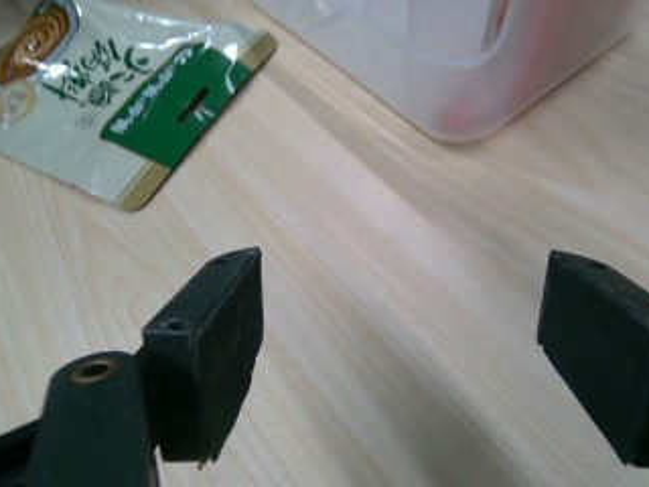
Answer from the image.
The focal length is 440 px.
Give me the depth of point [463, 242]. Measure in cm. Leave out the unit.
16.6

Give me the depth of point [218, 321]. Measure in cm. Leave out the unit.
7.5

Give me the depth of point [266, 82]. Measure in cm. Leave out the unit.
24.0

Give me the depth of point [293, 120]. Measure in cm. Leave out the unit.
22.1

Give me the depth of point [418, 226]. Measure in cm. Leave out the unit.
17.5

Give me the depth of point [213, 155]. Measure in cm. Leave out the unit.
21.9

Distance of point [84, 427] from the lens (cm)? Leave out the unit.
5.5

